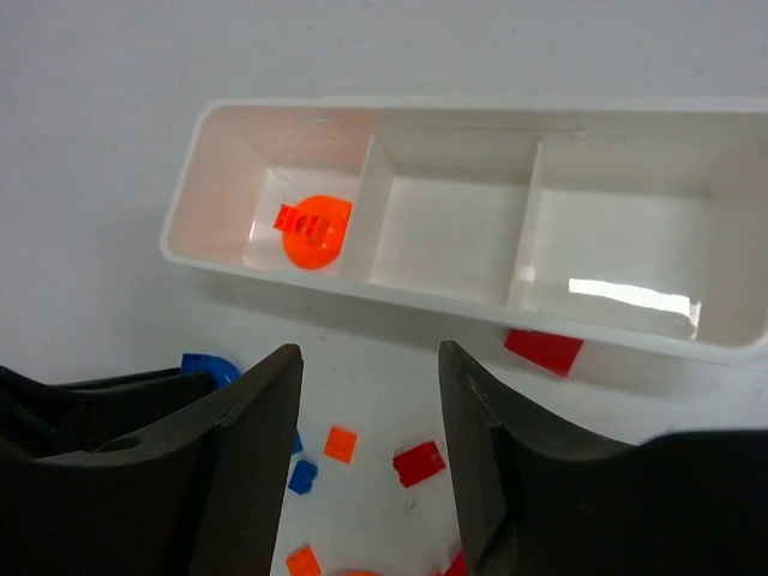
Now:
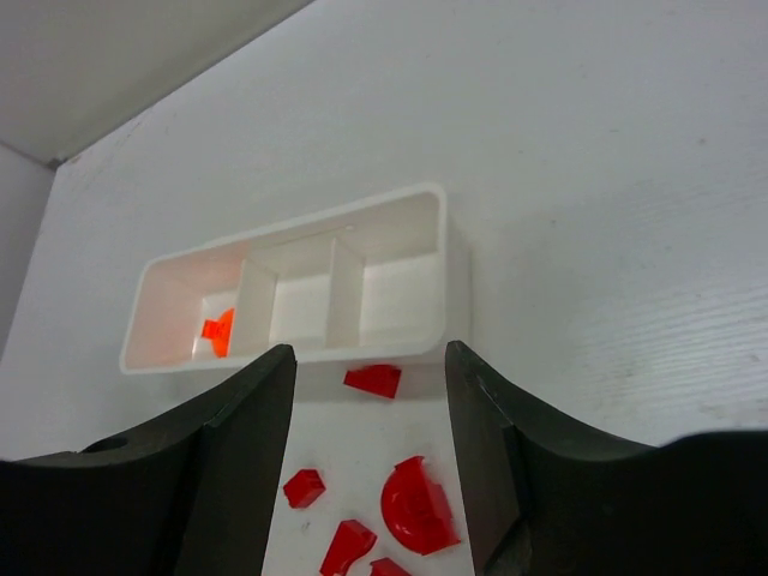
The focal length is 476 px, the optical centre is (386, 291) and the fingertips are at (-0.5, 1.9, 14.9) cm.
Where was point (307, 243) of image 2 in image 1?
[487, 137]
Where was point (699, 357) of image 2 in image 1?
out of view
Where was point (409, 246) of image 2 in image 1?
[645, 178]
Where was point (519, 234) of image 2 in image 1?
out of view
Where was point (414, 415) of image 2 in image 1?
[587, 402]
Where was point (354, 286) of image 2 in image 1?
[536, 214]
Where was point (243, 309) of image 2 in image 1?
[361, 206]
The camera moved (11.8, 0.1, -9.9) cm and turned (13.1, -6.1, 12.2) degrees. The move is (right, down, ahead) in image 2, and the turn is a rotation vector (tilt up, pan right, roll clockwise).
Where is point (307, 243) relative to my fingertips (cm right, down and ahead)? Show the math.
Same point in image 1: (487, 137)
Lens distortion: small
With the camera's turn undone = (487, 137) rotated by (-13.1, 6.1, -12.2) degrees = (512, 225)
Shift in x = 512 - 307 = 205 px
Pixels from centre = 512 - 386 = 126 px
Depth = (focal length · move right - pixels from centre · move ahead) / shift = (476 · 11.8 - 126 · (-9.9)) / 205 = (5616.8 - (-1247.4)) / 205 = 6864.2 / 205 = 33.5 cm
Right of the camera = (x - centre x) · depth / focal length = (307 - 386) · 33.5 / 476 = -5.6 cm
Down from the camera = (y - centre y) · depth / focal length = (243 - 291) · 33.5 / 476 = -3.4 cm
Offset = (right, down, depth) - fingertips = (-5.6, -3.4, 33.5) - (-0.5, 1.9, 14.9) = (-5.1, -5.3, 18.6) cm
Would closing now pinch that exact spot? no
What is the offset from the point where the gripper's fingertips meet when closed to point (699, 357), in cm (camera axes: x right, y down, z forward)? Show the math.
Same point in image 1: out of view, so can't triangulate
Depth by eye ≈ 22.6 cm
Right of the camera ≈ 15.0 cm
Down from the camera ≈ 3.2 cm
Offset = (right, down, depth) - fingertips = (15.0, 3.2, 22.6) - (-0.5, 1.9, 14.9) = (15.5, 1.3, 7.7) cm
Would closing now pinch that exact spot? no
